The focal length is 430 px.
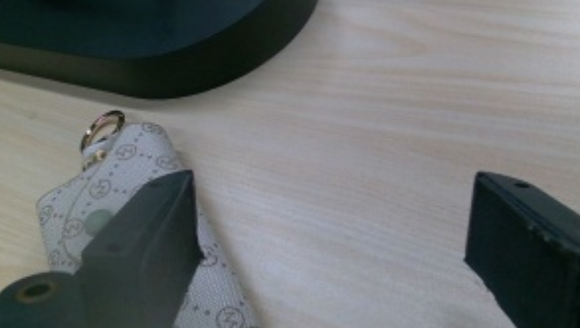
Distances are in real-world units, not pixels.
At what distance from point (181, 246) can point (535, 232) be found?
6.7 centimetres

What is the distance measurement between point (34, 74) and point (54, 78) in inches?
0.74

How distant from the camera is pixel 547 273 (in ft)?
0.231

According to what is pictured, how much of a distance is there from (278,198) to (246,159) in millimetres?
27

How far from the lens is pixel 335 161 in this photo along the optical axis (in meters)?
0.179

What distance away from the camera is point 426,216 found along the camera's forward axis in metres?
0.156

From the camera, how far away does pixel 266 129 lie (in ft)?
0.653

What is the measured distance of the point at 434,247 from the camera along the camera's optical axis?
0.148m

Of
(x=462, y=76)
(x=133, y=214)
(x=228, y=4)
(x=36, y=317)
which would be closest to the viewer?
(x=36, y=317)

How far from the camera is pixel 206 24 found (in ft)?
0.832

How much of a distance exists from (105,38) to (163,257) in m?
0.241

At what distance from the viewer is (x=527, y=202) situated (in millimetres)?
80

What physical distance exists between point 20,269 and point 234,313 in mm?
119

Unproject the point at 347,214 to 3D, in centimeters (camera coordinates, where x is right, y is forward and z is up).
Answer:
(2.2, 16.4, -1.9)

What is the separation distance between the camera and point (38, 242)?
7.76 inches

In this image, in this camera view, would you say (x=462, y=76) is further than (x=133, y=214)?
Yes

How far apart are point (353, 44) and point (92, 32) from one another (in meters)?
0.178

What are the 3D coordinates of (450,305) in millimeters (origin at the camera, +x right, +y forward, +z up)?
(52, 137, -46)

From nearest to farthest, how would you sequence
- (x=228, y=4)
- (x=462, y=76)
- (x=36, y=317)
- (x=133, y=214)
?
(x=36, y=317), (x=133, y=214), (x=462, y=76), (x=228, y=4)

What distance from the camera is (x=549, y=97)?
0.169 meters

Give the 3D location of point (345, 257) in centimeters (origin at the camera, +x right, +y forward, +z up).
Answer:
(2.0, 15.5, -3.4)

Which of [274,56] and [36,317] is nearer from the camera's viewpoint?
[36,317]

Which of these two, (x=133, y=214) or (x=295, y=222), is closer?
(x=133, y=214)
